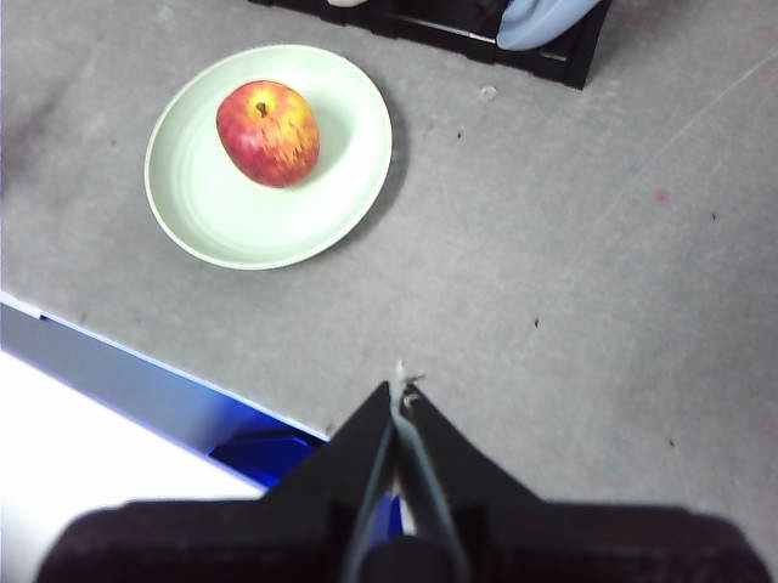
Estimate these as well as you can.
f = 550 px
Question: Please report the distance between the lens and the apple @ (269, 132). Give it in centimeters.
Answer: Approximately 38 centimeters.

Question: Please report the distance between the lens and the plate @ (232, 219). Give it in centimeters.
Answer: Approximately 44 centimeters.

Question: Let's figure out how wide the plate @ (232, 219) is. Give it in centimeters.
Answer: About 20 centimeters, judging by the image.

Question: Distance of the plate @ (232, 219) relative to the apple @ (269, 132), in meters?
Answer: Around 0.09 meters.

